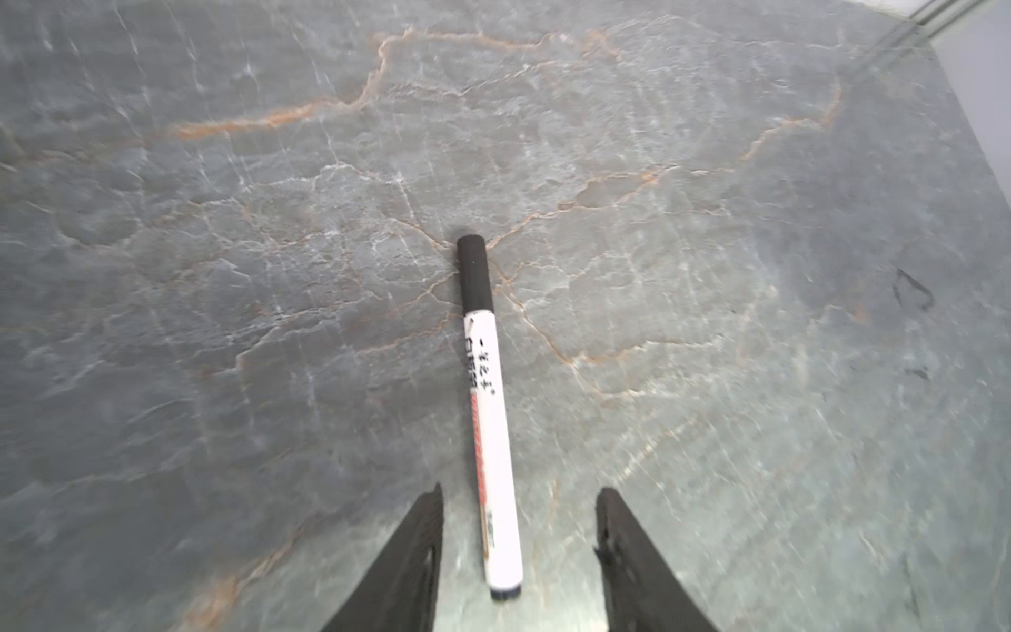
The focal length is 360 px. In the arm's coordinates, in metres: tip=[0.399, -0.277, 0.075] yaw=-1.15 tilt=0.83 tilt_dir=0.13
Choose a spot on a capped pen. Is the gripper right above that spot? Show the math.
Capped pen: pixel (487, 416)
Spot straight below the gripper: (466, 488)
Gap right in the picture ≈ 0.005 m
Gap up in the picture ≈ 0.026 m
Picture right, in the arm's axes = (cos(yaw), sin(yaw)) = (cos(-1.15), sin(-1.15)) = (0.408, -0.913)
Picture up, in the arm's axes = (-sin(yaw), cos(yaw)) = (0.913, 0.408)
Move = gap right × picture right + gap up × picture up = 0.005 × (0.408, -0.913) + 0.026 × (0.913, 0.408) = (0.026, 0.006) m
Goal = tip + move = (0.399, -0.277) + (0.026, 0.006) = (0.425, -0.271) m
Length of the move = √(0.026² + 0.006²) = 0.027 m
Lined up (within 0.02 m)? 0.027 ≥ 0.02, so no
